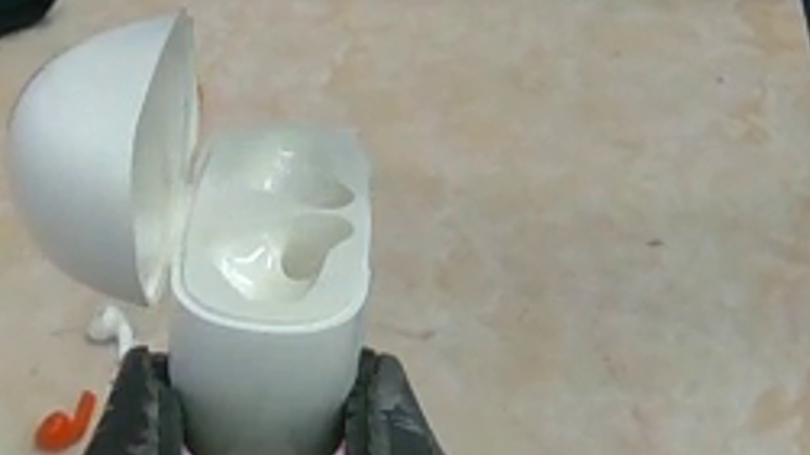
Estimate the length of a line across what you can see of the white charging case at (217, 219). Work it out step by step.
True size ≈ 4.5 cm
Opposite edges: (87, 42), (347, 395)
Size in pixels = √((347 - 87)² + (395 - 42)²) = 438 px
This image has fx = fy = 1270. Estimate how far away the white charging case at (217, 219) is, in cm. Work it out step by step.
Distance = focal length · true size / size in pixels = 1270 · 4.5 / 438 = 13.0 cm
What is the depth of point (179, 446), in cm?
12.1
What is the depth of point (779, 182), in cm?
59.6
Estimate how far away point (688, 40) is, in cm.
70.3
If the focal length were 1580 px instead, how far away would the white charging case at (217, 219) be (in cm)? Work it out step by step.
Distance = focal length · true size / size in pixels = 1580 · 4.5 / 438 = 16.2 cm
